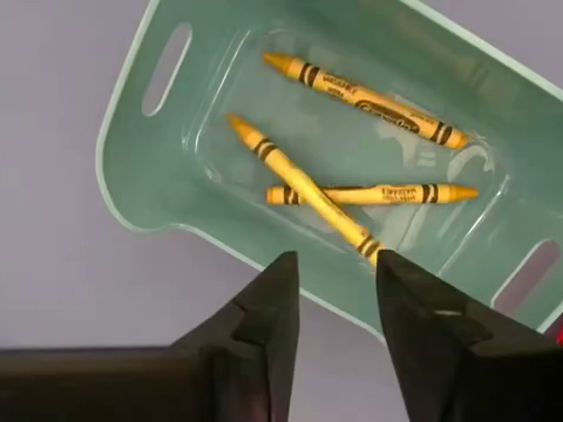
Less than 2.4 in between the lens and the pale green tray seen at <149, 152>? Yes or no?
No.
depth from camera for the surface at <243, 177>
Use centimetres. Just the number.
18.1
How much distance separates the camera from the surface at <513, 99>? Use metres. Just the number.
0.118
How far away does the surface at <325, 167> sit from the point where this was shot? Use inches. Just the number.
6.9
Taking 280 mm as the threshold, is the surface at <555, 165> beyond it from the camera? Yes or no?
No.
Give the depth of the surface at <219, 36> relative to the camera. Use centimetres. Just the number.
15.3
